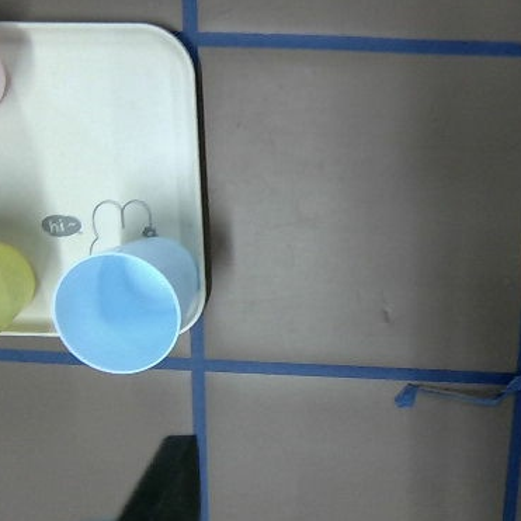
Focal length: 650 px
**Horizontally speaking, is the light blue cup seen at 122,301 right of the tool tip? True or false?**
False.

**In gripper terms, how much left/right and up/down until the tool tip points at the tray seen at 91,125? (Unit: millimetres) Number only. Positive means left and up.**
[190, 87]

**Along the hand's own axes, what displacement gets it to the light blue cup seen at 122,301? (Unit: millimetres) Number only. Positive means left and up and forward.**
[164, -29, 266]

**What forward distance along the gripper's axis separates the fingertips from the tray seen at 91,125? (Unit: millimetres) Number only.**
291

